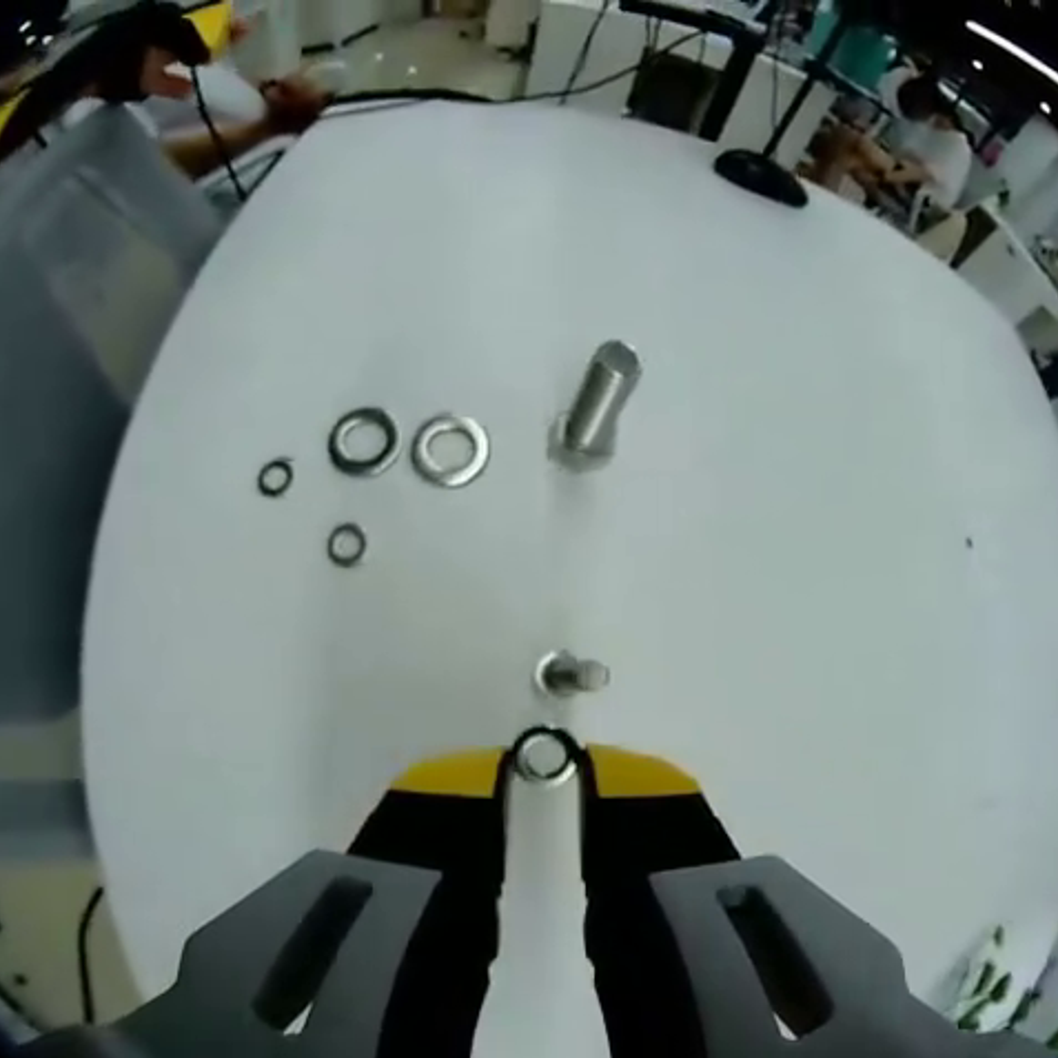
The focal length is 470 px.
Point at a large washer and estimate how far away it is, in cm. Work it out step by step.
Pixel: (451, 451)
Opposite edges: (411, 451), (489, 451)
Size in the image = 489 - 411 = 78 px
True size ≈ 3.5 cm
Distance = focal length × true size / size in the image = 470 × 3.5 / 78 = 21.1 cm
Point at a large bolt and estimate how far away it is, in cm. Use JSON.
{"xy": [593, 404], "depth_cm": 17.4}
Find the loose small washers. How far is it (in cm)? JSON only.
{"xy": [342, 544], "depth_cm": 19.0}
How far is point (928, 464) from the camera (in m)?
0.260
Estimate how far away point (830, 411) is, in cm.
25.2
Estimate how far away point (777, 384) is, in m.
0.250
